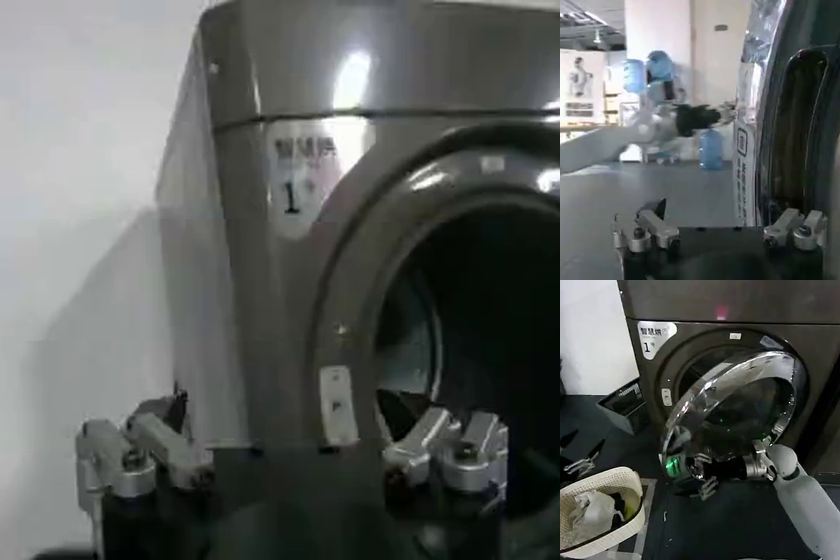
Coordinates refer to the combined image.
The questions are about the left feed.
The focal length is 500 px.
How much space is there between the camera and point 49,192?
1.276 metres

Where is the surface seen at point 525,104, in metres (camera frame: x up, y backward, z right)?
(0.222, -0.643, 0.310)

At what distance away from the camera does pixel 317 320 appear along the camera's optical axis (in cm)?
56.3

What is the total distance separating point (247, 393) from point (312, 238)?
192 mm

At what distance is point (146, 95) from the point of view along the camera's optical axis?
138.1cm

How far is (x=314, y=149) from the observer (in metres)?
0.576

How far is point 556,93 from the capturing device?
0.658 metres

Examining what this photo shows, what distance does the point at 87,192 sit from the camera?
51.44 inches

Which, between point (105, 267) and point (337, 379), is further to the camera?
point (105, 267)

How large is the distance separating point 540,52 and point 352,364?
1.554ft

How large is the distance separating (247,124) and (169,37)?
1.024 m

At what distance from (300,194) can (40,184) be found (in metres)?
0.961

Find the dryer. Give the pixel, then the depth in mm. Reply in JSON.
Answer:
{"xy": [279, 90], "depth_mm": 575}

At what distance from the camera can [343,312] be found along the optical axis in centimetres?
56.9

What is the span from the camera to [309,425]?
1.822 ft

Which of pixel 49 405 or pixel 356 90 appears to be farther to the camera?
pixel 49 405

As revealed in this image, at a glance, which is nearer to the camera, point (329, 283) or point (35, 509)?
point (329, 283)

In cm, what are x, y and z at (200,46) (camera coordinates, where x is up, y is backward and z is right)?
(28.7, -61.6, -9.8)
